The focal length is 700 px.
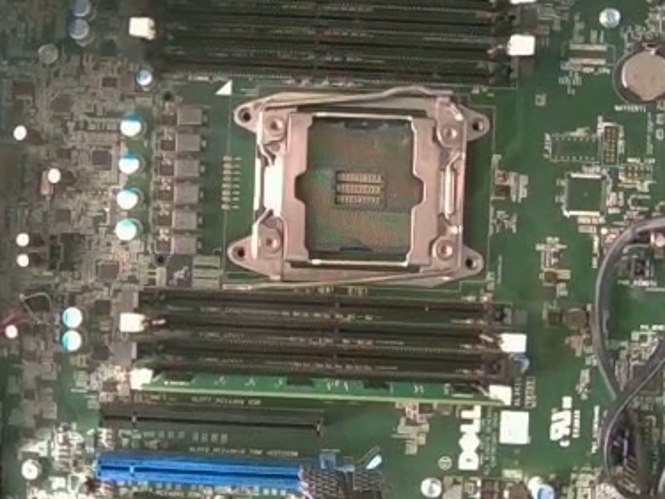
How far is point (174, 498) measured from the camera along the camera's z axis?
11.50 inches

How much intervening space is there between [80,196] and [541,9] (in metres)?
0.21

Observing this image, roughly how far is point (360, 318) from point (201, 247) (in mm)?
72

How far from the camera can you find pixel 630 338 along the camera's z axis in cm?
29.4

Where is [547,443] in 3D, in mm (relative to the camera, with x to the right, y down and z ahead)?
(89, 81, 295)

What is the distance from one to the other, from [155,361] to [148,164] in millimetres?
81

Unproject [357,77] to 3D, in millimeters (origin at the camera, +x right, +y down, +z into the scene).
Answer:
(10, -71, 286)

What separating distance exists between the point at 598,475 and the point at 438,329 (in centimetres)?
9.2

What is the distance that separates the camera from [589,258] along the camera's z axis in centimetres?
29.3

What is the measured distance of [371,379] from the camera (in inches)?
11.32

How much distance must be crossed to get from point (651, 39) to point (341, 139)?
13.6 centimetres

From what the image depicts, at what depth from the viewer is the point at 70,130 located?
285 mm

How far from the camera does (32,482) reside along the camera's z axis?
290 mm

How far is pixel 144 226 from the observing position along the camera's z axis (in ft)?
0.94

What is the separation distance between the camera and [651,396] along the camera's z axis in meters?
0.29

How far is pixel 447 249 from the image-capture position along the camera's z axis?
286 millimetres

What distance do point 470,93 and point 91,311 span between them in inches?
7.15

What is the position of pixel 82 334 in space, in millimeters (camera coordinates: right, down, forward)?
(-103, 35, 284)
